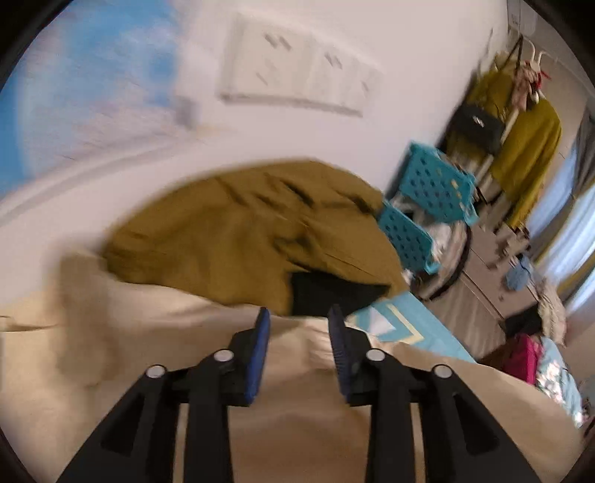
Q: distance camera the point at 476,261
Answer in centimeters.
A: Approx. 119.7 cm.
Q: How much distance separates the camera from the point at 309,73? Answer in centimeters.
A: Approx. 19.6 cm.
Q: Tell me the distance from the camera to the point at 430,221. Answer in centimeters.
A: Approx. 63.7 cm.
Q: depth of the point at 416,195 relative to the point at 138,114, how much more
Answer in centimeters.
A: Approx. 49.7 cm.
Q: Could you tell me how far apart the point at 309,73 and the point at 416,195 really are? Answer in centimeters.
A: Approx. 54.8 cm.
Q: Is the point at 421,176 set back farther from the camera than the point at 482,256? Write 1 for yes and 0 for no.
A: 0
